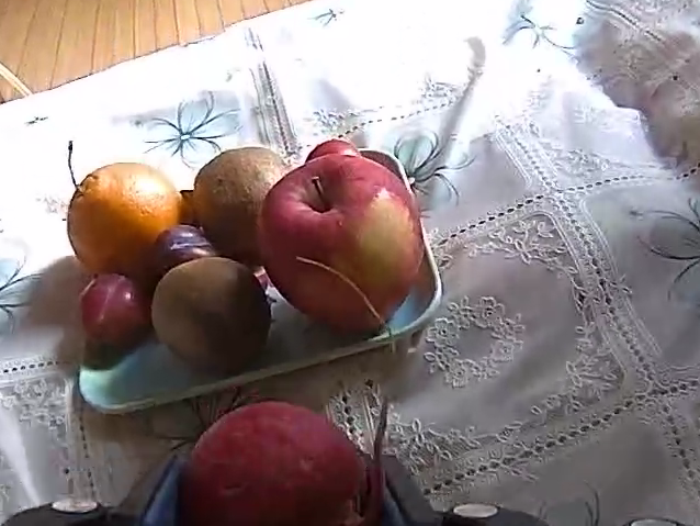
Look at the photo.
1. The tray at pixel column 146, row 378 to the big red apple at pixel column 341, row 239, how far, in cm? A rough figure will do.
about 13 cm
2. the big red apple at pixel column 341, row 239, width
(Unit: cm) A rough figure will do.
about 8 cm
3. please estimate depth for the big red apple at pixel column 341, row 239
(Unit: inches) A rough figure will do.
about 14 in
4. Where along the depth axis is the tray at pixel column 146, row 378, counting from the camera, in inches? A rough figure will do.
about 16 in
